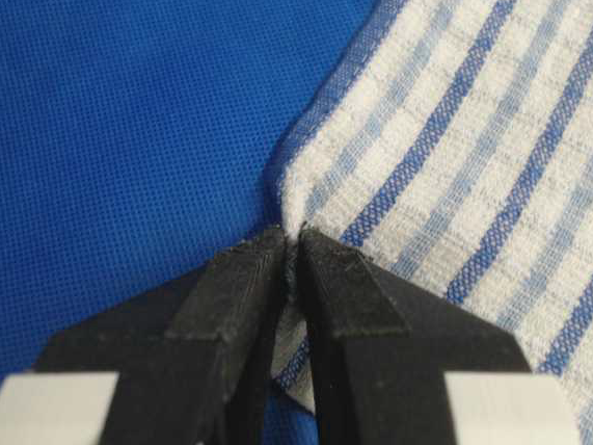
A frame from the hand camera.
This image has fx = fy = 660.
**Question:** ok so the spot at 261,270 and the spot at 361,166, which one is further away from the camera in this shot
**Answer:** The spot at 361,166

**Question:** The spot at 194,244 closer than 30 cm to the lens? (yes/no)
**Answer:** Yes

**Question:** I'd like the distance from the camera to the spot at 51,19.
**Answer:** 16.6 cm

